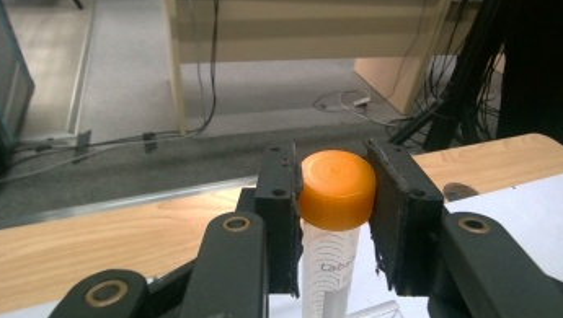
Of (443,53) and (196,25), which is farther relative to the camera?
(443,53)

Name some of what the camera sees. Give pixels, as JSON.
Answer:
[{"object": "clear tube", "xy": [336, 191]}]

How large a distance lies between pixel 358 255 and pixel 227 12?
3.926 ft

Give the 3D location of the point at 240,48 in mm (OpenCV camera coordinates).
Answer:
(-158, -433, 1399)

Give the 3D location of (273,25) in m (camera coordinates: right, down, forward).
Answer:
(-0.030, -0.518, 1.381)

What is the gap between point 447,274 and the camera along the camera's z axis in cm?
7.1

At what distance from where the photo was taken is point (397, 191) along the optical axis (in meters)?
0.081

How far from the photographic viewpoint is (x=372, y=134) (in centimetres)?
170.7

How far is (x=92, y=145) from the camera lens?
1.458 m

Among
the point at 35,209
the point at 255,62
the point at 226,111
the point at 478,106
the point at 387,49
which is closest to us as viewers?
the point at 35,209

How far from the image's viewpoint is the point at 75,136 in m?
1.510

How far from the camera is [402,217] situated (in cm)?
7.7

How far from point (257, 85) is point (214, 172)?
78.1 centimetres

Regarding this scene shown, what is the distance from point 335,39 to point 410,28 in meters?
0.353

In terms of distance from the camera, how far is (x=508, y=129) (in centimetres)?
132.2

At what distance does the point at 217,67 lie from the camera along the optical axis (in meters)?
2.155

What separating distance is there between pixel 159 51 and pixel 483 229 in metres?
2.444

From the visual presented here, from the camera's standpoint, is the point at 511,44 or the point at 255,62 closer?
the point at 511,44
